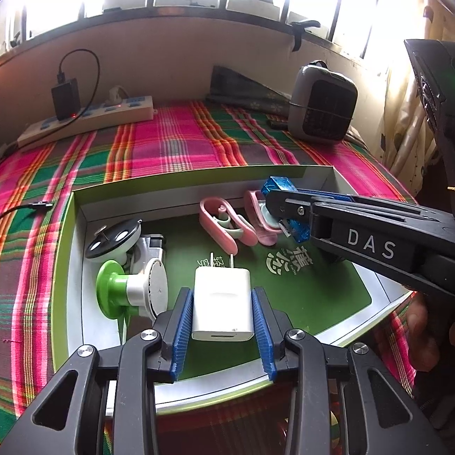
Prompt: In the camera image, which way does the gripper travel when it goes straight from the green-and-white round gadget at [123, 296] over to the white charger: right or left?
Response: Right.

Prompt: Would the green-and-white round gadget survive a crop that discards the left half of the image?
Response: No.

